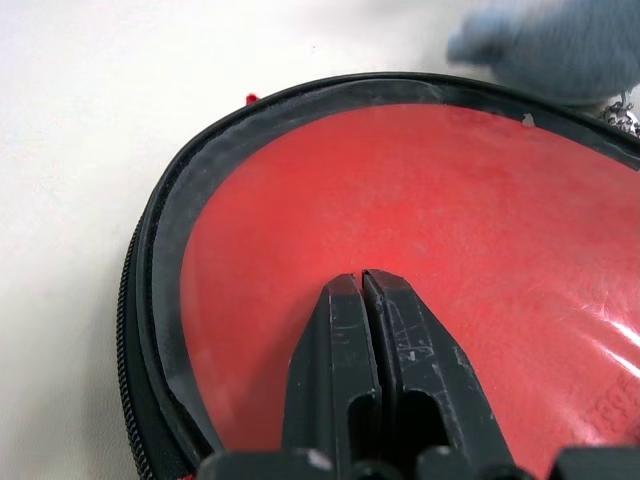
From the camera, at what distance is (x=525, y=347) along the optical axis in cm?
10.2

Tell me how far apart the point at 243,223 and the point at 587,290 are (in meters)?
0.104

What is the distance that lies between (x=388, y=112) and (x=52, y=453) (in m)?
0.160

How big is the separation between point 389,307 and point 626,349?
73mm

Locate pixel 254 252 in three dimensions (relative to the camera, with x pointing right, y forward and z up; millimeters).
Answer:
(-20, 117, -3)

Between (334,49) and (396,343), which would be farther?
(334,49)

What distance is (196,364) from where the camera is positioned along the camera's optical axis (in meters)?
0.093

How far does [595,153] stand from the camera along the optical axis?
15.1 cm

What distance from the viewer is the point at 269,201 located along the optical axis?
0.432 ft

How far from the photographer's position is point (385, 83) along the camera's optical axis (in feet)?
0.563

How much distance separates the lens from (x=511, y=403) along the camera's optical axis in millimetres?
93

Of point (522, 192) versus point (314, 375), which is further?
point (522, 192)

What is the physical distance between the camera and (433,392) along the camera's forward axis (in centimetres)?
5.8

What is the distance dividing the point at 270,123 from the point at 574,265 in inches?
4.67

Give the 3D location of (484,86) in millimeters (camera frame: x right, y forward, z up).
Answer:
(72, 171, 69)

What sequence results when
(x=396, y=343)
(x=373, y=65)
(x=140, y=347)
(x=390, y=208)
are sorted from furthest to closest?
(x=373, y=65)
(x=390, y=208)
(x=140, y=347)
(x=396, y=343)

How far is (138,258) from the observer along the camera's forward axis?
0.343 feet

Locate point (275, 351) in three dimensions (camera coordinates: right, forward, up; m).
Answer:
(-0.011, 0.095, -0.026)

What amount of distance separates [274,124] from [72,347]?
0.347 feet

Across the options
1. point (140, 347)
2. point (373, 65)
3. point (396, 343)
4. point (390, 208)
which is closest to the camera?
point (396, 343)

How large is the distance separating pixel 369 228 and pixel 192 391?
0.230 feet

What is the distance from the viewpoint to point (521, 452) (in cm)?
8.6

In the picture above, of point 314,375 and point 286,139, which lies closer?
point 314,375
